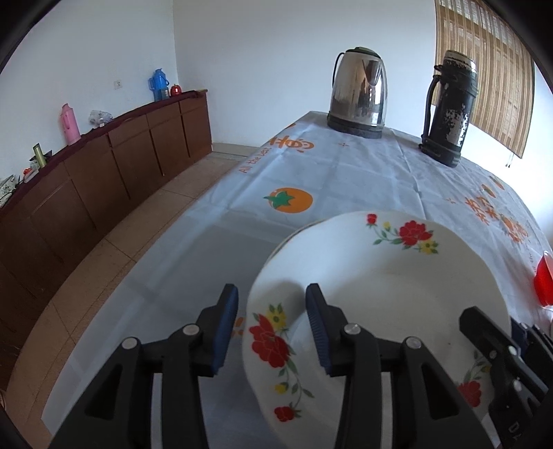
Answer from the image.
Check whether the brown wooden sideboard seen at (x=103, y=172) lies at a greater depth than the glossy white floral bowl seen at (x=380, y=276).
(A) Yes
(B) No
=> A
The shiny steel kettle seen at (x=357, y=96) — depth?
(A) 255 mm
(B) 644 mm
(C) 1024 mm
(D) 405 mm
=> D
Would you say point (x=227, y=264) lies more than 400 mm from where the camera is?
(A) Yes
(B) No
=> B
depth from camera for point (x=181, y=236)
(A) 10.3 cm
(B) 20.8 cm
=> B
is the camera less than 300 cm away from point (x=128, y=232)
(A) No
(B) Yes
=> B
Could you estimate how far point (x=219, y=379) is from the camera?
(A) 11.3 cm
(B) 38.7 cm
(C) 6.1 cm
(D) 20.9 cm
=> A
